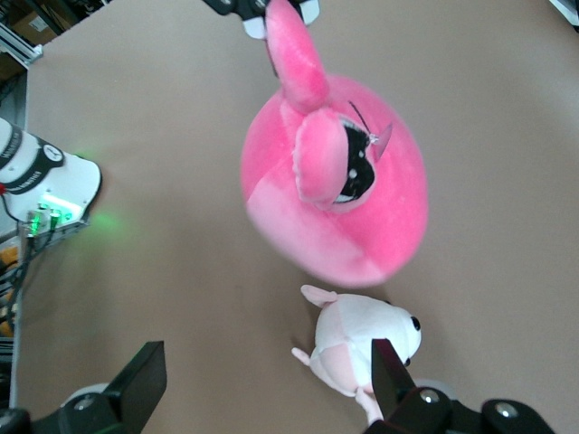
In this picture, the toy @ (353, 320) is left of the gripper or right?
right

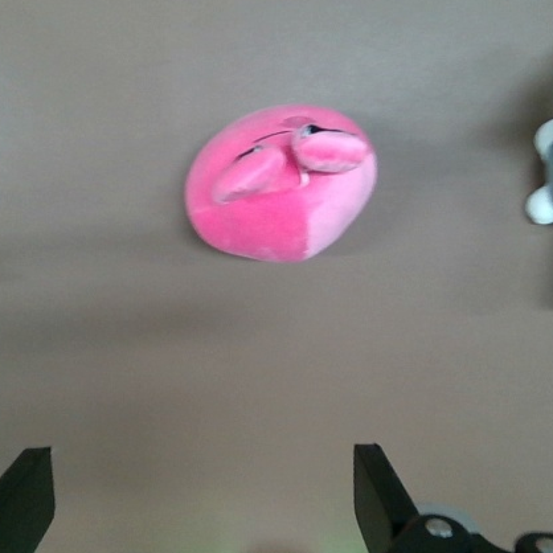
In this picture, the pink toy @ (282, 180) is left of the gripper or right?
right

